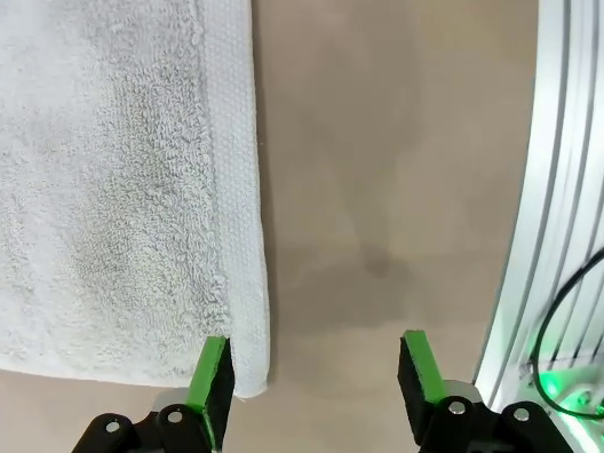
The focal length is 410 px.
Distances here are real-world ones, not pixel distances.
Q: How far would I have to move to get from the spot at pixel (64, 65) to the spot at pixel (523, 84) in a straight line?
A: 0.174 m
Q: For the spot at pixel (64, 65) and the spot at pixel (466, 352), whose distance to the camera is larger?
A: It's the spot at pixel (466, 352).
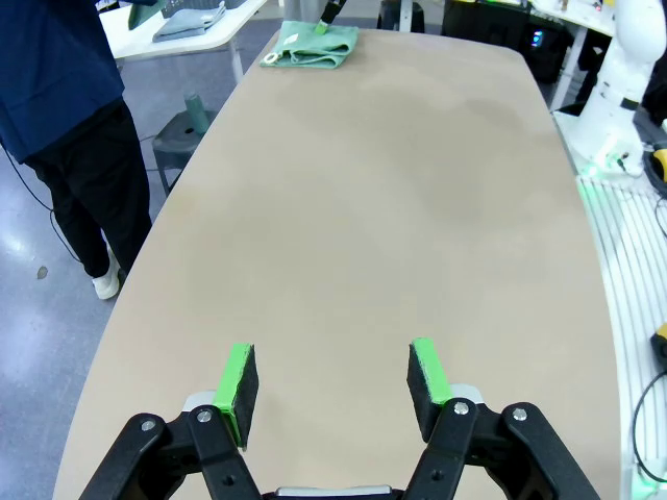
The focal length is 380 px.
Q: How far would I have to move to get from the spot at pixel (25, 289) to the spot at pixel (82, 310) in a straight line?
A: 0.480 m
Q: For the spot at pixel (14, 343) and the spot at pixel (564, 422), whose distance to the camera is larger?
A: It's the spot at pixel (14, 343).
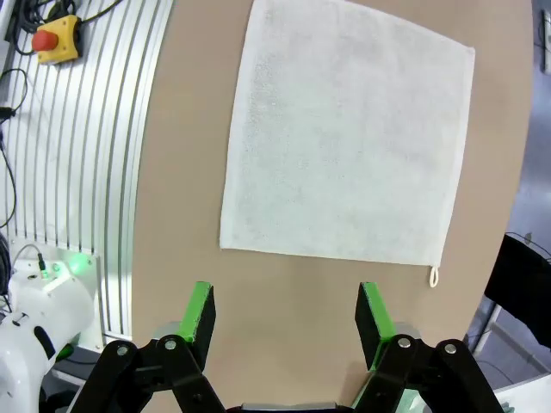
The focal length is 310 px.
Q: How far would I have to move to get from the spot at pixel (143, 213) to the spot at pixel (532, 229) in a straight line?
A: 2.124 m
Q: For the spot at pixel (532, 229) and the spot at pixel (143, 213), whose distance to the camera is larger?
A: It's the spot at pixel (532, 229).
